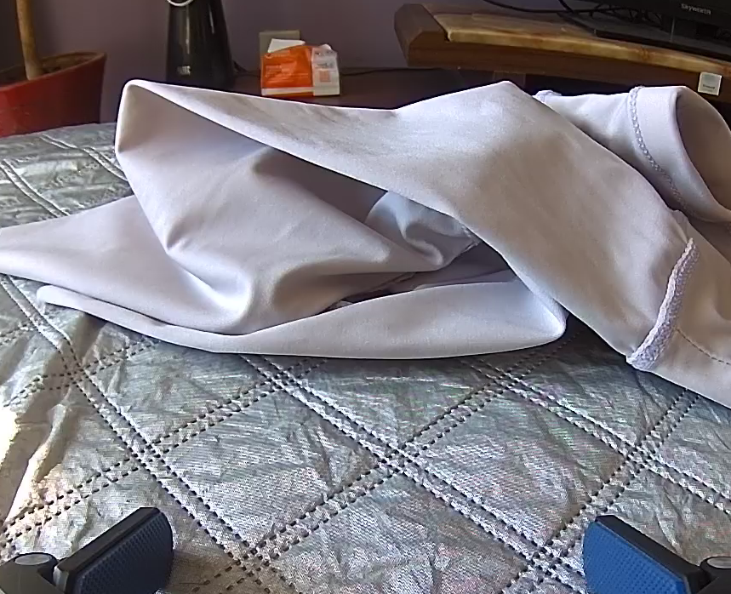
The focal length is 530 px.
Q1. How far is the surface at (131, 337) beyond the surface at (246, 588) as seen from the camera? (Unit: centimeters) Format: JSON
A1. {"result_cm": 8.0}

Q2. What depth does the camera see the surface at (68, 260) at? (Unit: centimeters) Format: JSON
A2. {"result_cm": 22.7}

Q3. what's the real distance the surface at (603, 232) to the surface at (246, 588)
(Unit: centimeters) Format: JSON
A3. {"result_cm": 13.6}

Q4. Is the camera closer to the surface at (111, 551) than to the surface at (603, 232)? Format: JSON
A4. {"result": true}

Q5. 39 centimetres — is the surface at (664, 260) closer than that to the camera? Format: JSON
A5. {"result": true}

Q6. What's the distance between the surface at (131, 337) and the surface at (664, 260)? (Unit: centimeters) Format: JSON
A6. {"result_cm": 17.7}

Q7. Straight-line distance, the surface at (111, 551) to the surface at (728, 408)? (Unit: centimeters) Format: JSON
A7. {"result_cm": 18.0}

